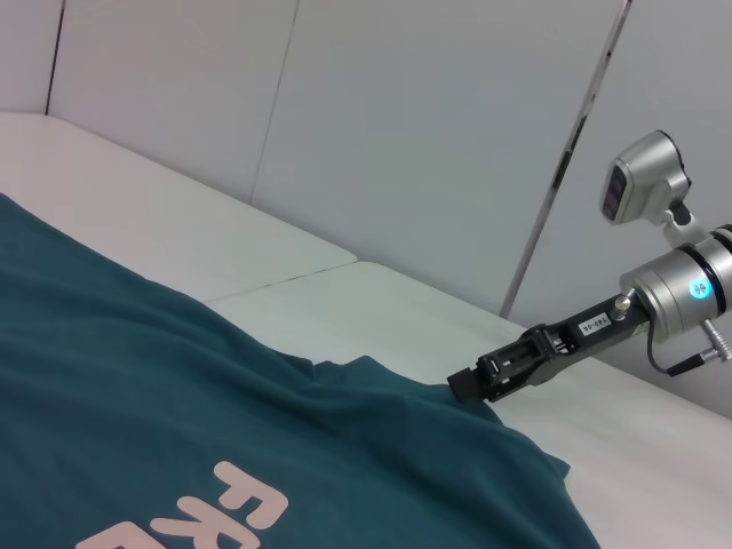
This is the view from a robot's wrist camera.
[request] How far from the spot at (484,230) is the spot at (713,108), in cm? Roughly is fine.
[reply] about 27 cm
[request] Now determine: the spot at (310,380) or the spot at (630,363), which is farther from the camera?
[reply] the spot at (630,363)
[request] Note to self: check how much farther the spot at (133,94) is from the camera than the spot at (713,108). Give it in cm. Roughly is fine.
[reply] about 31 cm
